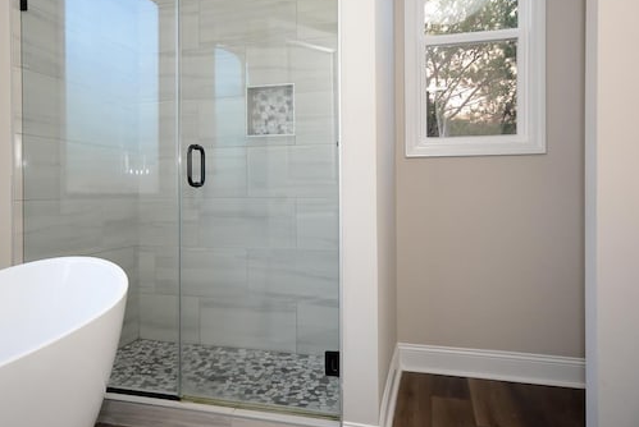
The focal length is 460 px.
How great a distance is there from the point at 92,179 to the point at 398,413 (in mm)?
1935

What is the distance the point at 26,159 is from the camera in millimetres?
2019

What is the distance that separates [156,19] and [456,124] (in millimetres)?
1790

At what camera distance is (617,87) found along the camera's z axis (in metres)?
1.48

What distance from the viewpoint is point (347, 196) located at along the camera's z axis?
1.67m

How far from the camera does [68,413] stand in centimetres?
104

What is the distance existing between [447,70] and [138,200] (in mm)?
1906

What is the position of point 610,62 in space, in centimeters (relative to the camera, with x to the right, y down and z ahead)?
(90, -48, 148)

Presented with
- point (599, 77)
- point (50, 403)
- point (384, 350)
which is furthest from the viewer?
point (384, 350)

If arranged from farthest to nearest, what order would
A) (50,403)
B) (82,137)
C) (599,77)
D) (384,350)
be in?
1. (82,137)
2. (384,350)
3. (599,77)
4. (50,403)

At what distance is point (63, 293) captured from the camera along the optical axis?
146 centimetres

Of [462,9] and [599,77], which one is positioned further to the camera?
[462,9]

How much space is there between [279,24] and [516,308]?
76.7 inches

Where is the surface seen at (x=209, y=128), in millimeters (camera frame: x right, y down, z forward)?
(-607, -468, 2446)

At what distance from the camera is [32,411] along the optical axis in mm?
948

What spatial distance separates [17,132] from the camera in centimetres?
196

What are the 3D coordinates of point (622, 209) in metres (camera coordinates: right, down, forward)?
(0.95, -0.02, 1.51)

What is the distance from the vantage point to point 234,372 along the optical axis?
2.27 metres

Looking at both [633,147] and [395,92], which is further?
[395,92]

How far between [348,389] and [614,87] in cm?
134

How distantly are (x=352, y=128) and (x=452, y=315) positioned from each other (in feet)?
4.62

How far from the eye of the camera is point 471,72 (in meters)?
2.56

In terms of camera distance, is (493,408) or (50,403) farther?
(493,408)
